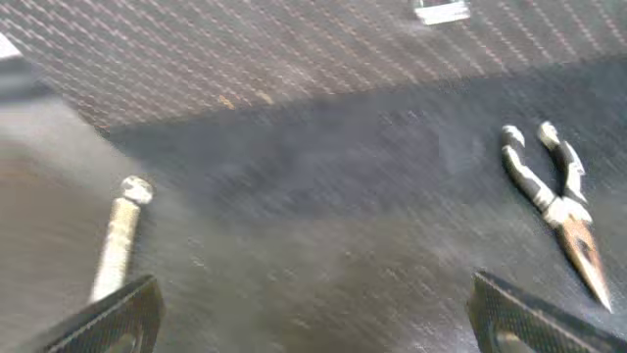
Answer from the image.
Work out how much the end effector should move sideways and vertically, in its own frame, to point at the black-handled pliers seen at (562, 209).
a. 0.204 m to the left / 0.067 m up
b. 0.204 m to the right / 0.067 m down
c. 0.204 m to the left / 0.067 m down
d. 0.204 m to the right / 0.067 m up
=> b
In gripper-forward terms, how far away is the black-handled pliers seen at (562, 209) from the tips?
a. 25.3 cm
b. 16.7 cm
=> b
